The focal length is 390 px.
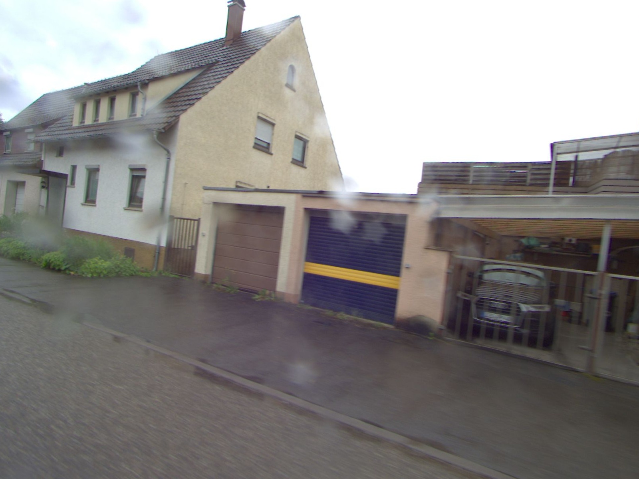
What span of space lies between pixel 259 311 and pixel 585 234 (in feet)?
30.5

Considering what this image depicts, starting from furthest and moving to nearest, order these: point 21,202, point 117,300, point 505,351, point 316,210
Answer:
point 21,202
point 316,210
point 117,300
point 505,351

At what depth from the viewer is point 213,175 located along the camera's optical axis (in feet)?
42.2

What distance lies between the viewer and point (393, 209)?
790 centimetres

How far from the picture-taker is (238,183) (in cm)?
1375

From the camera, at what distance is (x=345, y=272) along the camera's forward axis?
8.72 m

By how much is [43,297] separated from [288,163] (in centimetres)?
1043

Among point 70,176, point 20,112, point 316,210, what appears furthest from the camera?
point 20,112

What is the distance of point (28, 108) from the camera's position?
2812 cm

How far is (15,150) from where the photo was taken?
20.0 m

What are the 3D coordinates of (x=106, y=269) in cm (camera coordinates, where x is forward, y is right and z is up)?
(1007, -555, -75)

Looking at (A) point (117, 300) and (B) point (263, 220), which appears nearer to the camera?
(A) point (117, 300)

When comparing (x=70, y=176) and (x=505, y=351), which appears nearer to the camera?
(x=505, y=351)

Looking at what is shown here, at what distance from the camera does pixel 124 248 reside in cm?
1289

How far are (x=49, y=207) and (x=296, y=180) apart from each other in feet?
31.6

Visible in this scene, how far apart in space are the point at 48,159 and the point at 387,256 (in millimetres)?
15820

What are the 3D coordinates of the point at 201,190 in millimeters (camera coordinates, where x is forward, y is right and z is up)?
(12499, -3781, 1495)

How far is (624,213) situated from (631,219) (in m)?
0.30

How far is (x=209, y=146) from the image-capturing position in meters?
12.6

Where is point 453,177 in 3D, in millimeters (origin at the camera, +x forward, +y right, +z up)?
(14566, 4849, 2173)

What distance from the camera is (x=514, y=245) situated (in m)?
13.5

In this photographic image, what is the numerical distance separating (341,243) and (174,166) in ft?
19.7

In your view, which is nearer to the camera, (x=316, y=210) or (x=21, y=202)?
(x=316, y=210)
